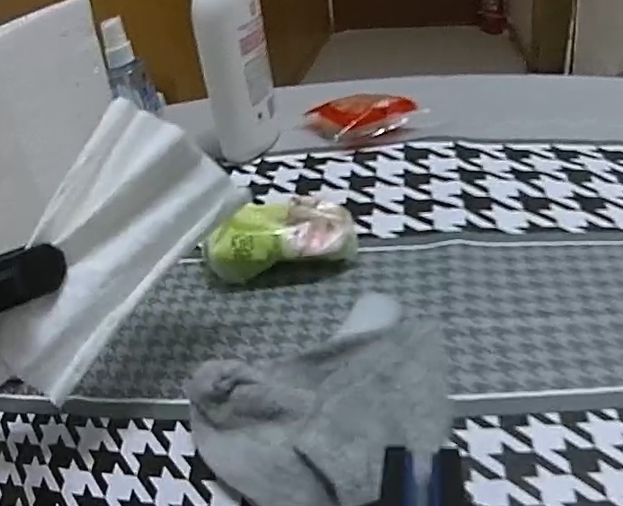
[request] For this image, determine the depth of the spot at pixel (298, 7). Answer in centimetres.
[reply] 282 cm
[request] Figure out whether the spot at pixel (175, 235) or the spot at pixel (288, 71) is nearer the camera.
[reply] The spot at pixel (175, 235)
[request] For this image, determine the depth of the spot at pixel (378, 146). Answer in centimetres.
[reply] 40 cm
